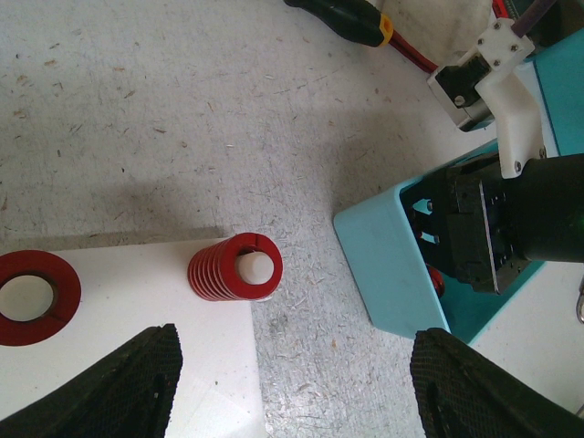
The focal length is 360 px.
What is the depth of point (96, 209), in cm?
18.4
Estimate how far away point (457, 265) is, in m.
0.20
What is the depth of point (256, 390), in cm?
19.7
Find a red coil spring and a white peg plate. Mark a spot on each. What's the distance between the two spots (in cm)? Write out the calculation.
Red coil spring: pixel (236, 268), depth ≈ 15.0 cm
White peg plate: pixel (110, 311), depth ≈ 16.7 cm
Difference across the image ≈ 6.7 cm
Depth difference = 16.7 − 15.0 = 1.7 cm
Distance = √(difference across the image² + depth difference²) = √(6.7² + 1.7²) = 6.9 cm
